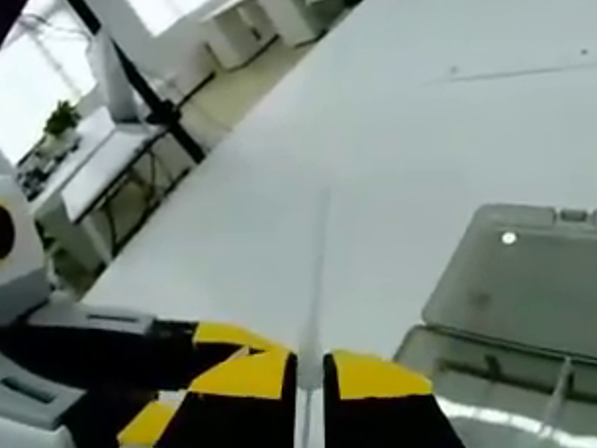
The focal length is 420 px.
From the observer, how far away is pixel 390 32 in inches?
31.10

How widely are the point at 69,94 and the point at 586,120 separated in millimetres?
5089

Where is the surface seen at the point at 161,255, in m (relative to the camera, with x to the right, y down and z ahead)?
(-0.219, 0.054, 0.641)

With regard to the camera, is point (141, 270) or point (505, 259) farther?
point (141, 270)

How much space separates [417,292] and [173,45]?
17.140 ft

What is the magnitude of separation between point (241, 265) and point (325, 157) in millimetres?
192

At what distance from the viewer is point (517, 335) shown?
0.227 metres

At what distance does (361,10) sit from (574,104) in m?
0.830

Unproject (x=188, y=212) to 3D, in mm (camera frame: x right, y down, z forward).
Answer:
(-188, -18, 697)

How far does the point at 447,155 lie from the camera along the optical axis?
42.7cm

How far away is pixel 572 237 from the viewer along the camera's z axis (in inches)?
9.84

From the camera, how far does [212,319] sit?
465mm

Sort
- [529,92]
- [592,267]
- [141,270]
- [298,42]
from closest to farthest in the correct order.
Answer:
[592,267] < [529,92] < [141,270] < [298,42]

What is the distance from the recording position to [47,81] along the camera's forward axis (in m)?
4.025

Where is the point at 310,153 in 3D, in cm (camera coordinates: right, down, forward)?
(1.7, -10.3, 60.4)

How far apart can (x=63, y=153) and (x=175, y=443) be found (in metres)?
3.051

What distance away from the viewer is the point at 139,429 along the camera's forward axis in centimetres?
10.5

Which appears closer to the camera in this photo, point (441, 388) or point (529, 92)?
point (441, 388)

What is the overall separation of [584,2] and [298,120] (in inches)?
21.03

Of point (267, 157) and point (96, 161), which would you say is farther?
point (96, 161)

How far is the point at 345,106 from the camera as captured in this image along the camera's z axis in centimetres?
65.1

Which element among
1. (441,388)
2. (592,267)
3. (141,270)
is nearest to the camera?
(592,267)

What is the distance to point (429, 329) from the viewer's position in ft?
0.842
